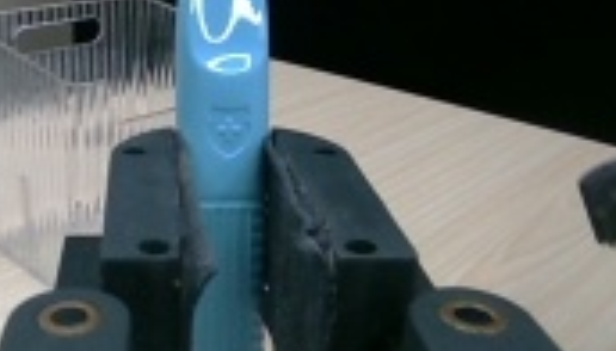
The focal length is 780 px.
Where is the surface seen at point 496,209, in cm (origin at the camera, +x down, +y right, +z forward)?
(1.9, 10.6, 48.3)

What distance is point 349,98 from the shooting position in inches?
25.86

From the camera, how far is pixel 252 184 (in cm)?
9.4

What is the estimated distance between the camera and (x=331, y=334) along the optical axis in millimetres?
77

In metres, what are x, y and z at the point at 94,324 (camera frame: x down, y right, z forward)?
(0.013, -0.019, 0.066)

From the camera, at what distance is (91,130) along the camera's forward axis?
0.299 m

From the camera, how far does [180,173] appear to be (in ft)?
0.290

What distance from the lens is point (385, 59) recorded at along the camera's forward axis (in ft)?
3.611

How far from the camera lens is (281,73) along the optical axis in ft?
2.316

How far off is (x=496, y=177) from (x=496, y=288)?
147 mm

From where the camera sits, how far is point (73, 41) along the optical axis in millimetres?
377

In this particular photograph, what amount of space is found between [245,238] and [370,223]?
1.9 cm

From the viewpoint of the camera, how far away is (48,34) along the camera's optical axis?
1.200 feet

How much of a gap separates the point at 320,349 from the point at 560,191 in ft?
1.540

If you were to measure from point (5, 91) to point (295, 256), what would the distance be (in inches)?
10.59

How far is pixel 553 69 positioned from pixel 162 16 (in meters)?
0.665

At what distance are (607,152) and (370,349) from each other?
55.5cm

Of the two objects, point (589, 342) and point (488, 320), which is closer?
point (488, 320)

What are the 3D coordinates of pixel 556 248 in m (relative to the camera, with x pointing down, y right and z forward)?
(0.038, 0.128, 0.446)

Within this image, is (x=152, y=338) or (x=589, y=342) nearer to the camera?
(x=152, y=338)
